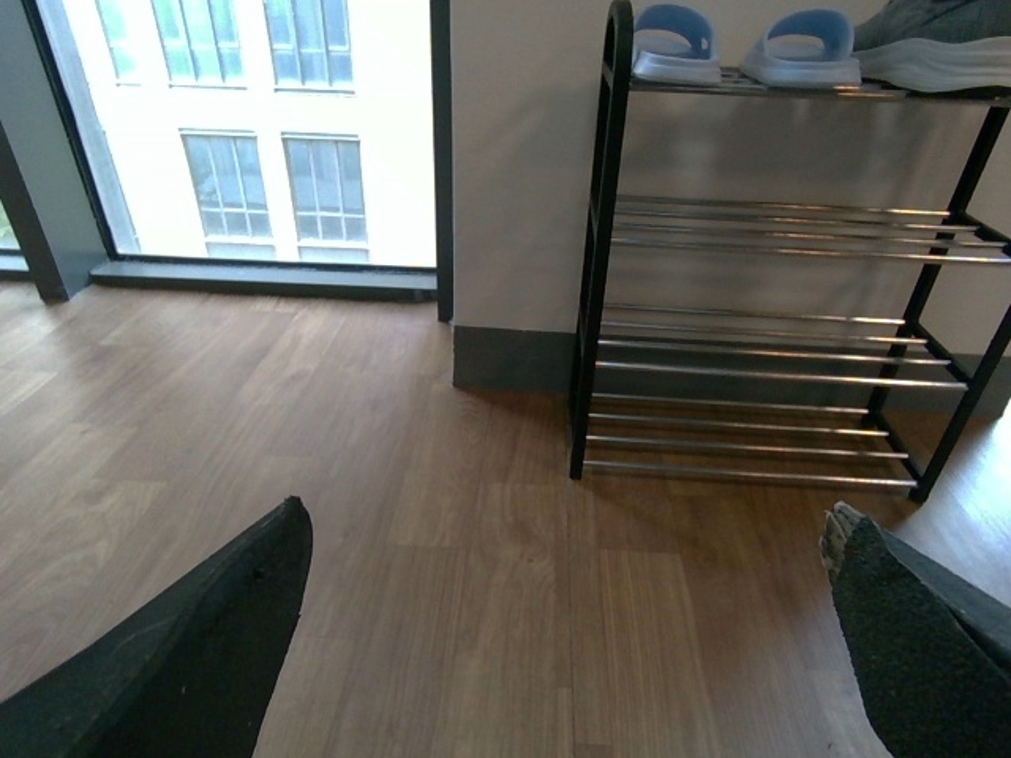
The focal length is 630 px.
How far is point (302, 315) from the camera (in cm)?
131.8
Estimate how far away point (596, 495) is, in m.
0.863
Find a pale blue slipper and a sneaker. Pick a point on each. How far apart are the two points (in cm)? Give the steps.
Pale blue slipper: at (806, 51), depth ≈ 67.8 cm
Sneaker: at (924, 46), depth ≈ 61.7 cm
Difference in the image plane ≈ 9.2 cm
Depth difference = 67.8 − 61.7 = 6.1 cm
Total distance = √(difference in the image plane² + depth difference²) = √(9.2² + 6.1²) = 11.0 cm
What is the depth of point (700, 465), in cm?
92.6
